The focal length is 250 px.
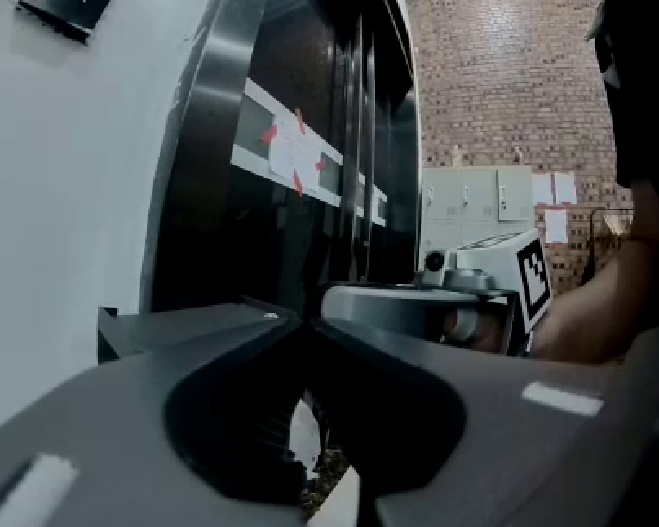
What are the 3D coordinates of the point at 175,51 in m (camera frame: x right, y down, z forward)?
(-0.178, -0.236, 0.181)

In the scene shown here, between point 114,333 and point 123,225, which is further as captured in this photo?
point 123,225

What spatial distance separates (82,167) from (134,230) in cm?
8.0

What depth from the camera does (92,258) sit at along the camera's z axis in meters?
0.172

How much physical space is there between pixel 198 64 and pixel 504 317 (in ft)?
1.185

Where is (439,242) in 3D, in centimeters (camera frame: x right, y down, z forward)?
(96.4, -15.7, 209.5)

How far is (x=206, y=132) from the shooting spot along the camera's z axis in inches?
8.57

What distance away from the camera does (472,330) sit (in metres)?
0.167

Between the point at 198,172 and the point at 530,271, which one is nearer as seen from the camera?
the point at 530,271

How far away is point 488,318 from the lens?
0.164 metres

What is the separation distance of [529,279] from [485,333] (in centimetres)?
4.9

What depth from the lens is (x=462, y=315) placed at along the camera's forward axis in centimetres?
16.2

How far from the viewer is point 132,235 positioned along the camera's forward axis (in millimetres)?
201

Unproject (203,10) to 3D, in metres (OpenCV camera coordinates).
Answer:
(-0.155, -0.306, 0.177)

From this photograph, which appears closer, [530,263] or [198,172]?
[530,263]

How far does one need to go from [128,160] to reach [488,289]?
1.094 feet

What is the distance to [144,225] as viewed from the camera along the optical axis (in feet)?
0.676

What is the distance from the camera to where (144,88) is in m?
0.174

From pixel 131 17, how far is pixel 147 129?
0.450 feet

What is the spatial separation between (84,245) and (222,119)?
0.650 ft

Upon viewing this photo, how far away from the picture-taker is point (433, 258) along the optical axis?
0.213 metres
